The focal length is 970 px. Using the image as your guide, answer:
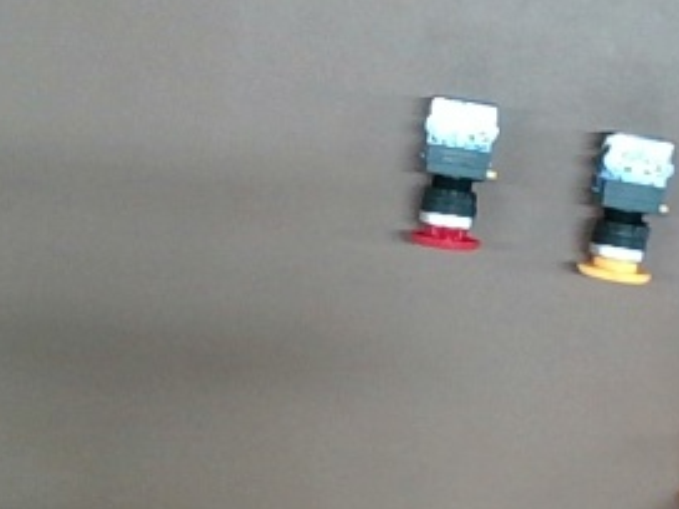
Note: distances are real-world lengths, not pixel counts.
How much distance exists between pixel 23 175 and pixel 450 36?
233 mm

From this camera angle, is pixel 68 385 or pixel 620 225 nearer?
pixel 620 225

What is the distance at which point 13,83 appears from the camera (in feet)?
1.690

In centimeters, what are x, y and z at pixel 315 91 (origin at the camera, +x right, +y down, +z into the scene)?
(-1.1, -8.4, 50.8)

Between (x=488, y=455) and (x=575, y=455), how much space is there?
0.165 ft

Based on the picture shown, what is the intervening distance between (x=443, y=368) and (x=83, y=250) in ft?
0.663

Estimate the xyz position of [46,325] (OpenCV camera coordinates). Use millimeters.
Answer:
(-155, 39, 539)

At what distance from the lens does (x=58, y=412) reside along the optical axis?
0.549 meters

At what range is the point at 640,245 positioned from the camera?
19.29 inches

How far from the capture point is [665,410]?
531mm

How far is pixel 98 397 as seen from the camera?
546mm

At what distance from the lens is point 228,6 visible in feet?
1.645

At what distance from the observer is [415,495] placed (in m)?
0.549

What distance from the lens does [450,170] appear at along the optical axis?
0.489m

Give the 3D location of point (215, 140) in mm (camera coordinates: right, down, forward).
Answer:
(-62, -59, 515)

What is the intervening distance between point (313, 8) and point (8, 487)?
1.025ft

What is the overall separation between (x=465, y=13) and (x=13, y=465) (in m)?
0.348

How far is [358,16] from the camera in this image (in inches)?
19.64

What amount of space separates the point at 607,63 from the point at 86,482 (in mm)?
367

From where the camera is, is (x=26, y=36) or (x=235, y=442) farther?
(x=235, y=442)

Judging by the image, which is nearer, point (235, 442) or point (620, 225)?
point (620, 225)
